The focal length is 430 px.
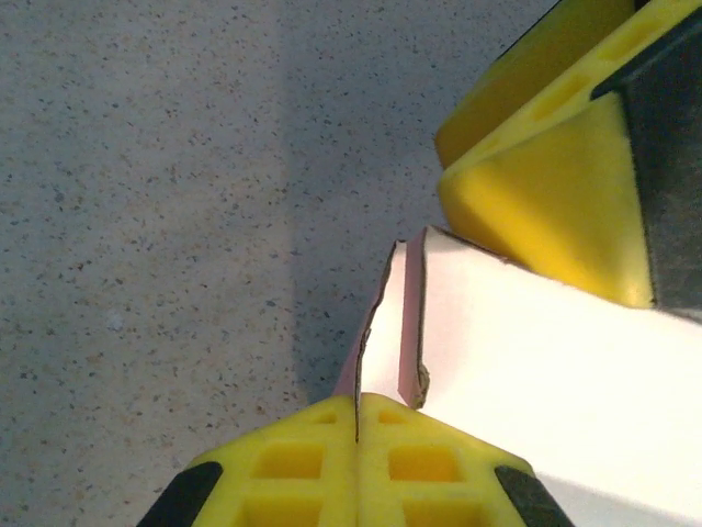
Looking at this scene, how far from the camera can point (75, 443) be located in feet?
0.580

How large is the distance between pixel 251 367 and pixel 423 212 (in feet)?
0.445

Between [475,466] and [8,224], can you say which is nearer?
[475,466]

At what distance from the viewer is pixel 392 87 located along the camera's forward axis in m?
0.294

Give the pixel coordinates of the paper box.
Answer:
(548, 373)

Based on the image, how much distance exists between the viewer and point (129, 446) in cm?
18.1

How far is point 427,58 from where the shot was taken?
31.4cm

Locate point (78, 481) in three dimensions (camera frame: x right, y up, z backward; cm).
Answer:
(-11.1, -8.9, -17.2)

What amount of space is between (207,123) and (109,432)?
16.9cm

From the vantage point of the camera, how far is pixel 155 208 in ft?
0.729

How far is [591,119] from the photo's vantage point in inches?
2.24

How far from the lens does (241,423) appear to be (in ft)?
0.641

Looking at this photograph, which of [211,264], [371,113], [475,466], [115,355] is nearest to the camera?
[475,466]

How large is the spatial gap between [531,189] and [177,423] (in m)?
0.180

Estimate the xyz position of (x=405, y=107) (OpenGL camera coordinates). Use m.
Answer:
(0.037, 0.106, -0.291)

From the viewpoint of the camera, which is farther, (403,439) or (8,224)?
(8,224)

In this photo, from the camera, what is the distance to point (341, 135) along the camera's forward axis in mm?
269

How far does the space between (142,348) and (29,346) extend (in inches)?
1.81
